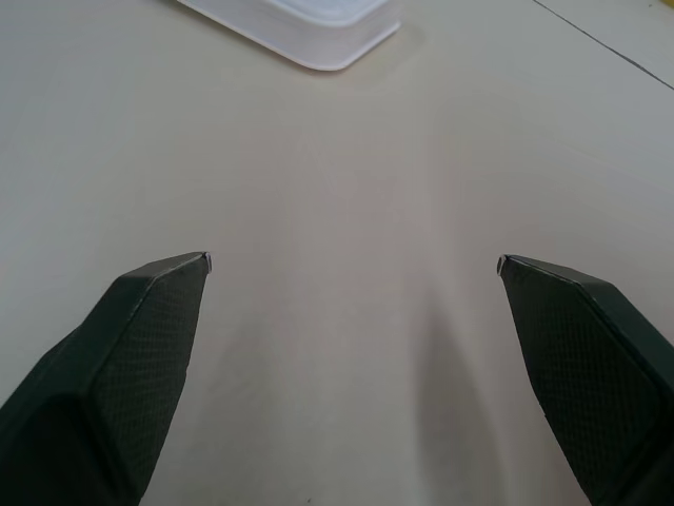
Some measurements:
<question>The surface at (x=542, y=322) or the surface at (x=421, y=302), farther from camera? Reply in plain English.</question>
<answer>My answer is the surface at (x=421, y=302).</answer>
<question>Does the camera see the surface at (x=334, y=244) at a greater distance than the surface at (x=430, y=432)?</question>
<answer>yes</answer>
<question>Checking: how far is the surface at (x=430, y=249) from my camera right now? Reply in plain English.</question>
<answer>Approximately 5.8 in.</answer>
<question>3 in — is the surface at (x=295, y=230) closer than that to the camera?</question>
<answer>no</answer>
